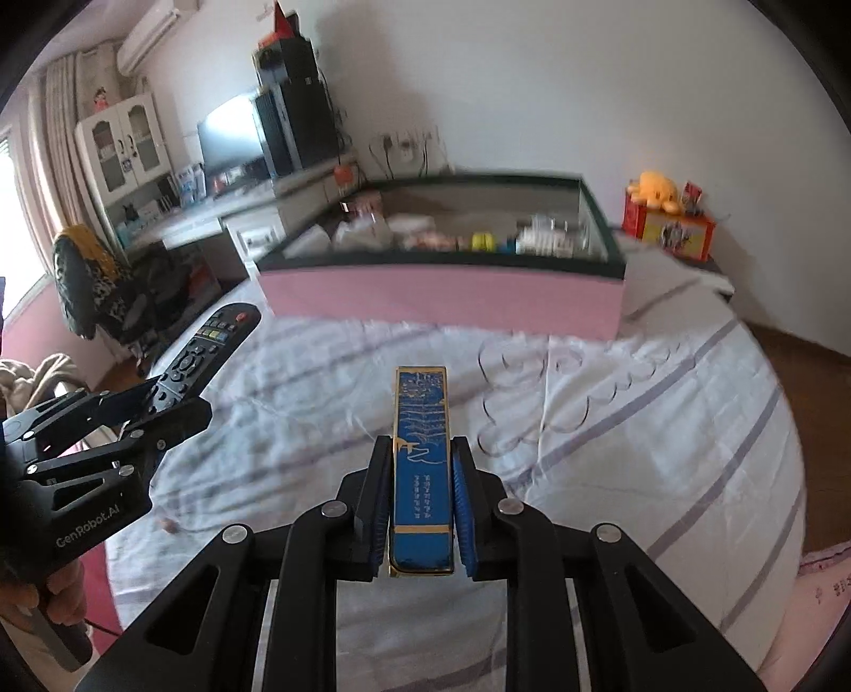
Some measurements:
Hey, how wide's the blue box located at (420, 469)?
0.018 meters
